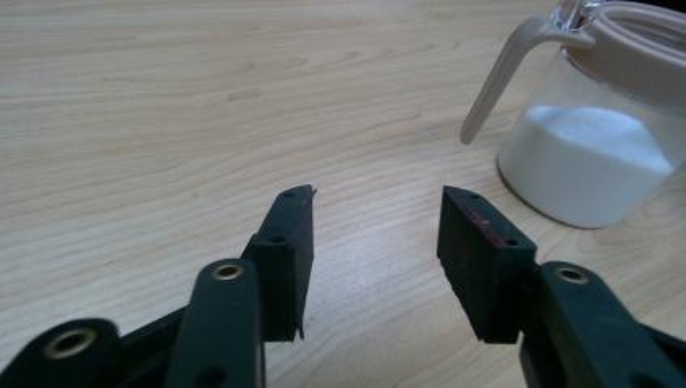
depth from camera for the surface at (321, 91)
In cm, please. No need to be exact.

25 cm.

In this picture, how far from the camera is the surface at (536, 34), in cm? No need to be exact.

15 cm.

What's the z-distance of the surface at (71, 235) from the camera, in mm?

149 mm.

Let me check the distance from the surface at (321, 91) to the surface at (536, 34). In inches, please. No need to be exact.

6 in.

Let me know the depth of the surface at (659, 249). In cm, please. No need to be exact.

19 cm.

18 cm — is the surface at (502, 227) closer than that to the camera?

Yes.

